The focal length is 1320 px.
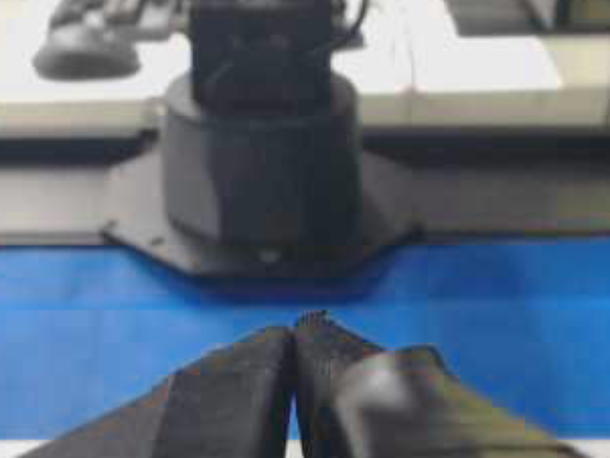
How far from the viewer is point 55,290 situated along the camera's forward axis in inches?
29.81

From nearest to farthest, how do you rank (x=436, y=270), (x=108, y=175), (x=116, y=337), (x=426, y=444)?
(x=426, y=444)
(x=116, y=337)
(x=436, y=270)
(x=108, y=175)

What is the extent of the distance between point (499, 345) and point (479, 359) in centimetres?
1.9

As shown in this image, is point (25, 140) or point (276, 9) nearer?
point (276, 9)

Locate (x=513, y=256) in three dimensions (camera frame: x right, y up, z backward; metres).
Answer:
(0.126, -0.017, -0.804)

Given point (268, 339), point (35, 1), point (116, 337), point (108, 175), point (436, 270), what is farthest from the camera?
point (35, 1)

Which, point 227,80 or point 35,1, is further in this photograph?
point 35,1

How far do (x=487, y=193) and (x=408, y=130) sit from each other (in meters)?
0.096

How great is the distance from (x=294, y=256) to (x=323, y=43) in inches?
4.87

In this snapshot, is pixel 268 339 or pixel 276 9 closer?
pixel 268 339

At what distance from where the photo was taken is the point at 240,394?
0.394ft

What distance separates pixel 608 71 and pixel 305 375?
3.601 feet

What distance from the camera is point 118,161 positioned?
3.048 ft

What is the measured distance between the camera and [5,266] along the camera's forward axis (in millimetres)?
781

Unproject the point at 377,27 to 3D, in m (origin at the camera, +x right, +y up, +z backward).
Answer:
(0.070, 0.193, -1.289)

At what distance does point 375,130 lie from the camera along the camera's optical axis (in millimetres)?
953

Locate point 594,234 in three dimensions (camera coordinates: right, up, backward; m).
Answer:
(0.181, -0.004, -0.834)

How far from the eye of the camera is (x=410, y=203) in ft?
2.744

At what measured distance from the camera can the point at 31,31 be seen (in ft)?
4.315

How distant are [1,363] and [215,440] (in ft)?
1.975

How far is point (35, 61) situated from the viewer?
121.9 cm

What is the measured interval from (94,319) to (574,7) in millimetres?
583

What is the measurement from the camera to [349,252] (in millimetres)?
778
